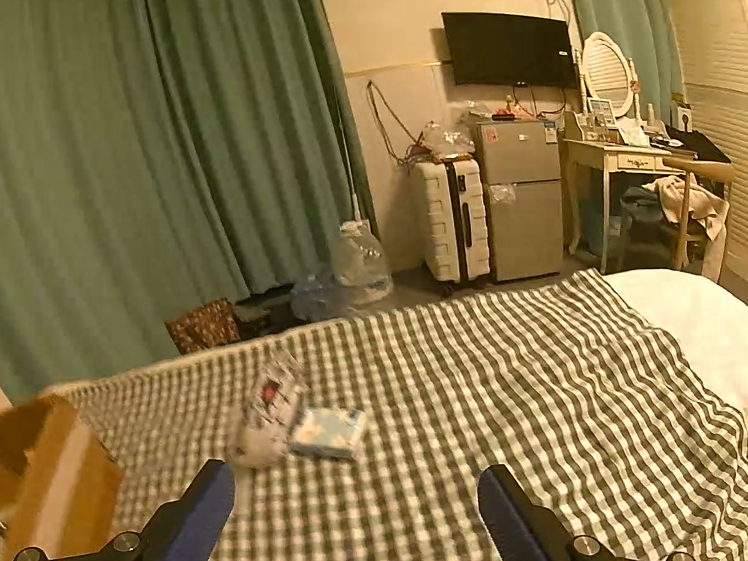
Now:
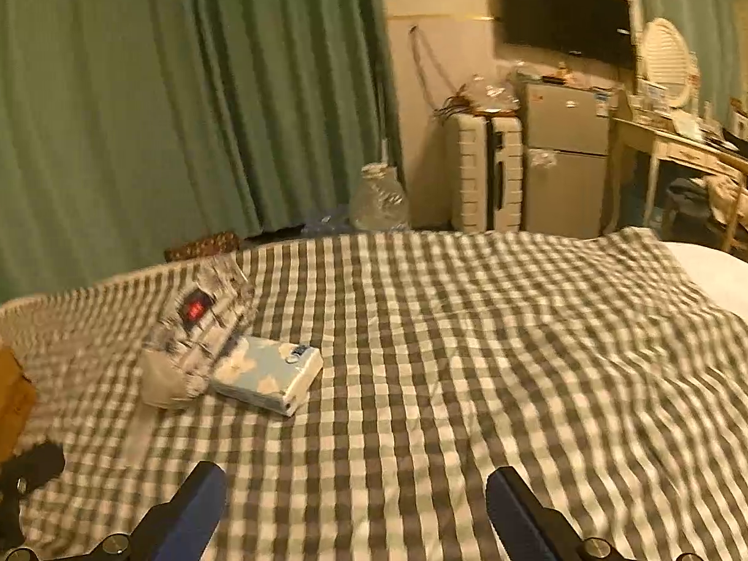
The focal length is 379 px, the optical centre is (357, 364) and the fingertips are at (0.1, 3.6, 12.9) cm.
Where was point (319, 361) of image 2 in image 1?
[366, 419]
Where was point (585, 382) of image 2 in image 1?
[545, 407]
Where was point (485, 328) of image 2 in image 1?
[473, 379]
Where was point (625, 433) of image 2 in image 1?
[576, 435]
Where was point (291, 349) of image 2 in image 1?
[346, 413]
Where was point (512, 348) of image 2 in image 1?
[493, 390]
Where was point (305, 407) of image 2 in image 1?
[363, 452]
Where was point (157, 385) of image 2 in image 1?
[254, 453]
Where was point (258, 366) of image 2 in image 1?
[326, 429]
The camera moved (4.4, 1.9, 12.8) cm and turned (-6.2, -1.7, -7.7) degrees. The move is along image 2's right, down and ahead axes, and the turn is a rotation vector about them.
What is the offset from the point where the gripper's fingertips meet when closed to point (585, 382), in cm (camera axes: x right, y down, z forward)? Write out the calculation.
Same point in image 1: (545, 407)
Lens distortion: too large to triangulate
Estimated depth ≈ 22.0 cm
Right of the camera ≈ 15.3 cm
Down from the camera ≈ 1.3 cm
Offset = (right, down, depth) - fingertips = (15.3, 1.3, 22.0) - (0.1, 3.6, 12.9) = (15.2, -2.3, 9.1) cm
Between the fingers? no
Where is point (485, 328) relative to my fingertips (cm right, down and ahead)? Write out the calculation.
Same point in image 1: (473, 379)
Lens distortion: too large to triangulate
Estimated depth ≈ 28.5 cm
Right of the camera ≈ 10.1 cm
Down from the camera ≈ -2.8 cm
Offset = (right, down, depth) - fingertips = (10.1, -2.8, 28.5) - (0.1, 3.6, 12.9) = (10.0, -6.4, 15.6) cm
Between the fingers? no
